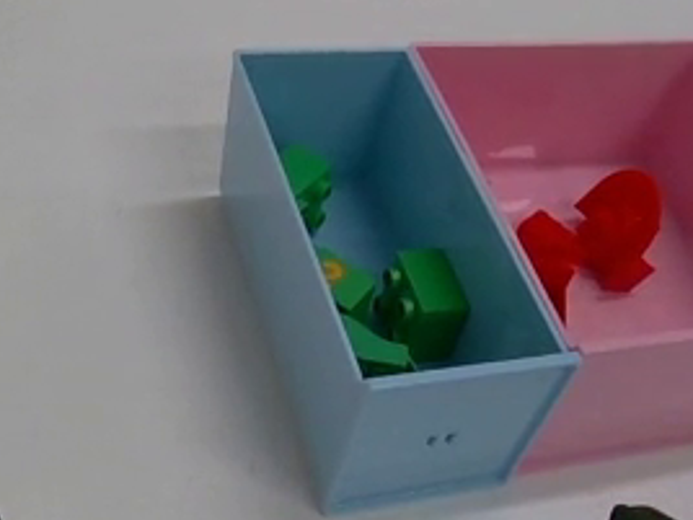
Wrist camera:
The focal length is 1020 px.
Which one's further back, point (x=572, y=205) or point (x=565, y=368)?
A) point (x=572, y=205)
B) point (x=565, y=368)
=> A
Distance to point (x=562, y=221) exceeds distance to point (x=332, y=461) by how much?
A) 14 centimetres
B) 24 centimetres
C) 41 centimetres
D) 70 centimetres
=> A
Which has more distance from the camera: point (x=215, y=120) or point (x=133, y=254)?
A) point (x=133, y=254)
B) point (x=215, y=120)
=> B
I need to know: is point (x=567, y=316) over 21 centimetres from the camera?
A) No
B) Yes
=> B
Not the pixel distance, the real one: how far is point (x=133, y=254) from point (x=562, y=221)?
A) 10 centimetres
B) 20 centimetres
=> B
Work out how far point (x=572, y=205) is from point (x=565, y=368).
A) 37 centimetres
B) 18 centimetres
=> B
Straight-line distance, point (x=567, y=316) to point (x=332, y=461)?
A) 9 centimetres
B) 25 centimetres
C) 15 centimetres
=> C
